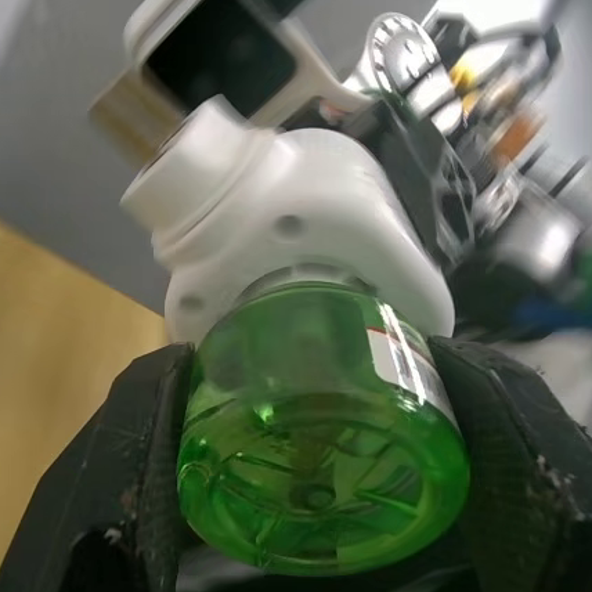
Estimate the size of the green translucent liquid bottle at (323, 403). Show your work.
True span ≈ 5.3 cm
Edge pixels: (323, 269), (323, 576)
Span in pixels = 576 - 269 = 307 px
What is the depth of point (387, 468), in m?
0.077
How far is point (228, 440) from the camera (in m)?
0.076
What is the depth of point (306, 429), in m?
0.074
